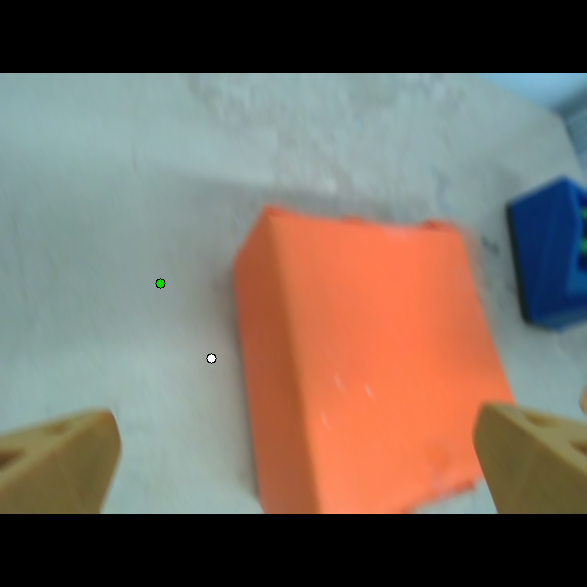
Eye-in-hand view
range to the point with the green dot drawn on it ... 8.4 in.
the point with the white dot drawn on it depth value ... 8.5 in.
